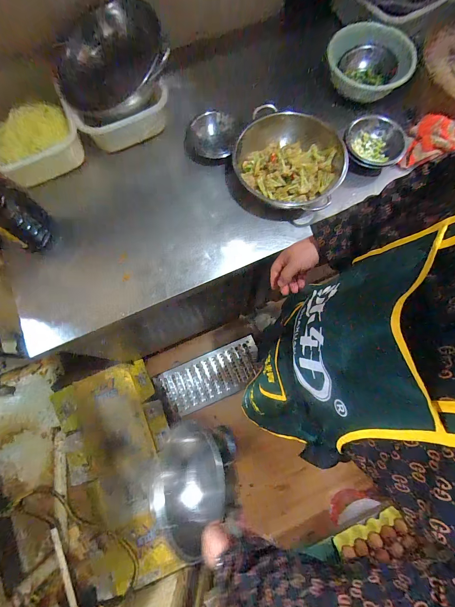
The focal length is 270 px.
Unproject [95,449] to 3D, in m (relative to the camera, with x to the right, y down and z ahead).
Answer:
(-0.594, 0.658, 1.181)

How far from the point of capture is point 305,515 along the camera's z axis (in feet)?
3.880

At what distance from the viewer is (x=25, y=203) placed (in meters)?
0.679

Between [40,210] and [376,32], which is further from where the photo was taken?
[376,32]

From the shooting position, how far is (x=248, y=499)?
120.8cm

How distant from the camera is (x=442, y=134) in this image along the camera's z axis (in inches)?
30.94

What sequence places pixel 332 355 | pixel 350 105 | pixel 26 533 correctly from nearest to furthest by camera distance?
1. pixel 332 355
2. pixel 350 105
3. pixel 26 533

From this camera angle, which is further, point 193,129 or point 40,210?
point 193,129

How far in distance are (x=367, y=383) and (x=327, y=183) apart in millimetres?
671

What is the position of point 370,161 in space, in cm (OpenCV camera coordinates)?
(41.3, -40.7, 79.9)

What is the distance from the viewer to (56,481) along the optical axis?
3.913 feet

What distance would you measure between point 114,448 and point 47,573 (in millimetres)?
475

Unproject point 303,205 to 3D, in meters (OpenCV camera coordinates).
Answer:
(0.194, -0.249, 0.705)

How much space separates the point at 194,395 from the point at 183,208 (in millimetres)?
969

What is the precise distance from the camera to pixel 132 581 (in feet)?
3.352

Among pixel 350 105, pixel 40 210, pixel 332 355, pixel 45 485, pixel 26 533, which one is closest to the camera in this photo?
pixel 332 355

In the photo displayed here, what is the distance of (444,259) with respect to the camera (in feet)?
0.747

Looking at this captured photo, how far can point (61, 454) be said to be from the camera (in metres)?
1.242

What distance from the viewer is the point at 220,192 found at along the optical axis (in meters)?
0.854

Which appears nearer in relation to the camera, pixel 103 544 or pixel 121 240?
pixel 121 240

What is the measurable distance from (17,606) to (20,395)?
852 millimetres

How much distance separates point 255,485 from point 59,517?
877mm

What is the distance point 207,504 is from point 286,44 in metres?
1.333
